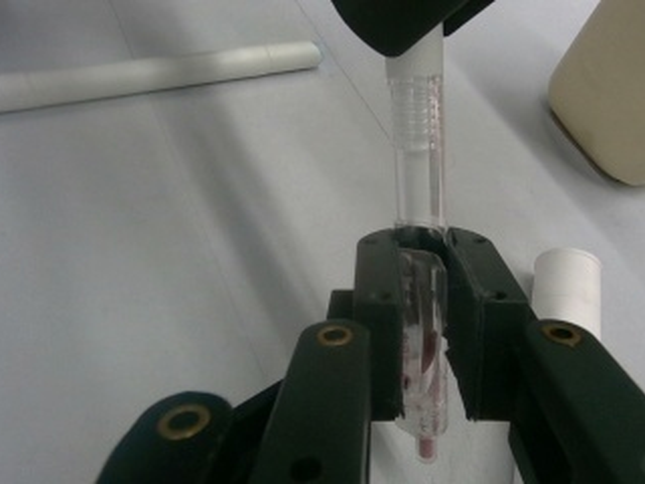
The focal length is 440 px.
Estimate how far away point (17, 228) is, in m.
0.140
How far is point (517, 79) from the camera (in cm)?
25.9
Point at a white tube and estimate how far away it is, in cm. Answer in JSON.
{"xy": [565, 293], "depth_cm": 15.4}
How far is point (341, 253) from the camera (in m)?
0.165
